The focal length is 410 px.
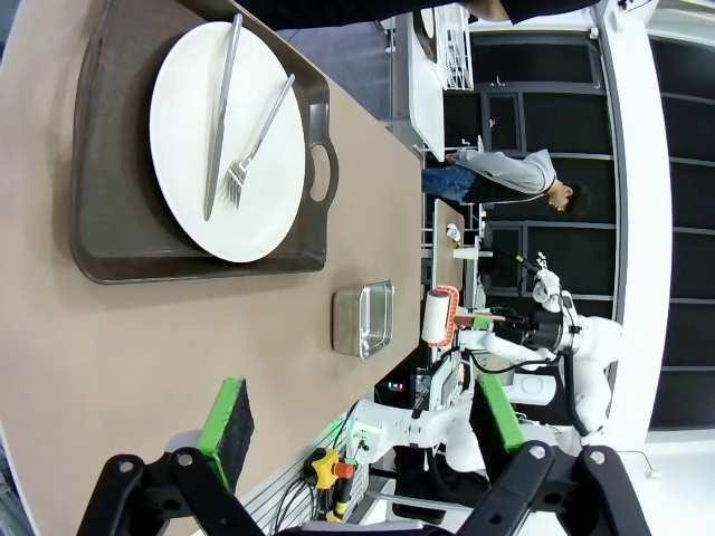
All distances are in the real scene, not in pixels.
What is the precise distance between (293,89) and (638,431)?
5.444 metres

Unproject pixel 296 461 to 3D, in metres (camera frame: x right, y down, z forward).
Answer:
(-0.135, 0.428, 0.853)

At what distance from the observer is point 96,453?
10.16 inches

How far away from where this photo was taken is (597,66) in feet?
12.385

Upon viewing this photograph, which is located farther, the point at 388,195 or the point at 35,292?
the point at 388,195

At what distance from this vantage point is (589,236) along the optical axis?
4.190 meters

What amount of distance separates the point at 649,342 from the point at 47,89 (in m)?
5.196

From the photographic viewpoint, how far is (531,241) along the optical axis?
4.492m

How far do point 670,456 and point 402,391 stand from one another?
389.1cm

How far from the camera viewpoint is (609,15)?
3.358 metres

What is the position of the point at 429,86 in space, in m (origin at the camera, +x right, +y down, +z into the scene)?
(0.282, -0.717, 1.416)

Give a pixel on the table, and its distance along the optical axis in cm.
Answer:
(113, 357), 28.4 cm

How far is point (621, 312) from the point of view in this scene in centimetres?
396.4

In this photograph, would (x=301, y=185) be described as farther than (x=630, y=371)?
No

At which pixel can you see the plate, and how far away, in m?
(229,139), 0.390 m

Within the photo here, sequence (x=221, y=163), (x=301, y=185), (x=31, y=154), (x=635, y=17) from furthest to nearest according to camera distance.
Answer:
(x=635, y=17) → (x=301, y=185) → (x=221, y=163) → (x=31, y=154)

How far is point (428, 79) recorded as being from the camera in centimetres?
140.7

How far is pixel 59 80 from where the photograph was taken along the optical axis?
216mm

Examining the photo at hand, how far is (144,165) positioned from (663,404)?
18.772 feet
